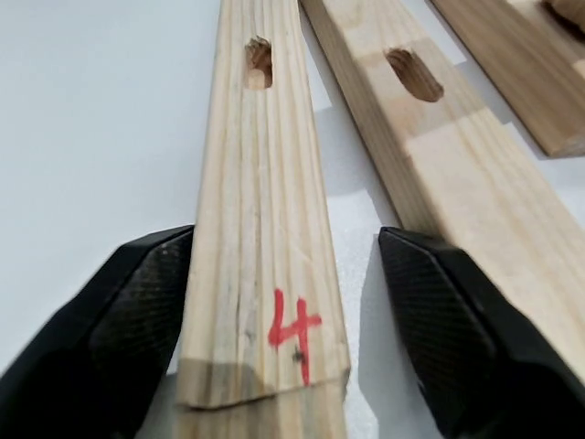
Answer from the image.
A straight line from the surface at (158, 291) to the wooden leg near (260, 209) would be 1.4 inches long.
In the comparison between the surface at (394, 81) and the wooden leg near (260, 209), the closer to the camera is the wooden leg near (260, 209).
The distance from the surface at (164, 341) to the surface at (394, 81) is 4.8 inches.
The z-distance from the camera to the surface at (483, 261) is 3.1 inches.
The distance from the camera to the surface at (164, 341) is 3.0 inches.
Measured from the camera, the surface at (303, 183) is 3.4 inches away.
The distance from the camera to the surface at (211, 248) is 2.9 inches.
